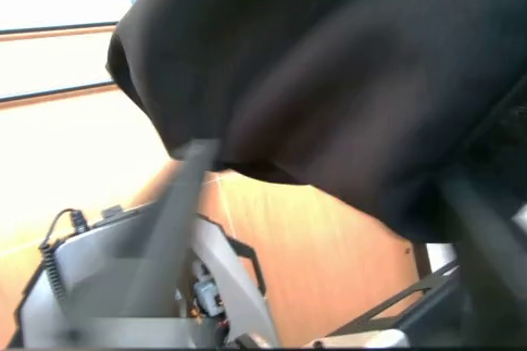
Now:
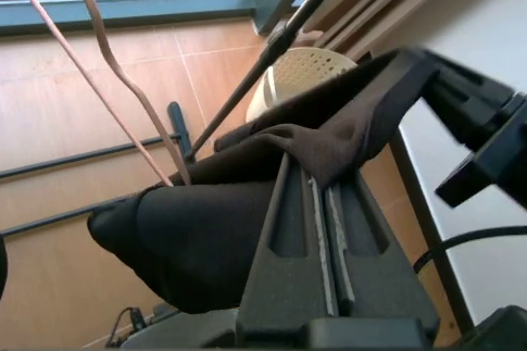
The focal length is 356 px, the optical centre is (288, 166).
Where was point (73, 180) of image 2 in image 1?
[0, 58]
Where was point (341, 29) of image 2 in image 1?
out of view
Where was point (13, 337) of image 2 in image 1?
out of view
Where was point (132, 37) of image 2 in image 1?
out of view
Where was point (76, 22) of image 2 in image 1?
out of view
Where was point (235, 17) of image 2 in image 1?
out of view
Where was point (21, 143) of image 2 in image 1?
out of view
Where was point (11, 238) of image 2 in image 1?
out of view
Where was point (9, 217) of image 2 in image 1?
out of view
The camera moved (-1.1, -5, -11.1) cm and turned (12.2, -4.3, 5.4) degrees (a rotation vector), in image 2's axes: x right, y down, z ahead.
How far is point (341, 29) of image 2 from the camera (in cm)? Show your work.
Match in image 1: out of view, so can't triangulate
Estimated depth: about 145.7 cm
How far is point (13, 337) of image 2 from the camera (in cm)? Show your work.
Match in image 1: out of view, so can't triangulate
Estimated depth: about 96.3 cm
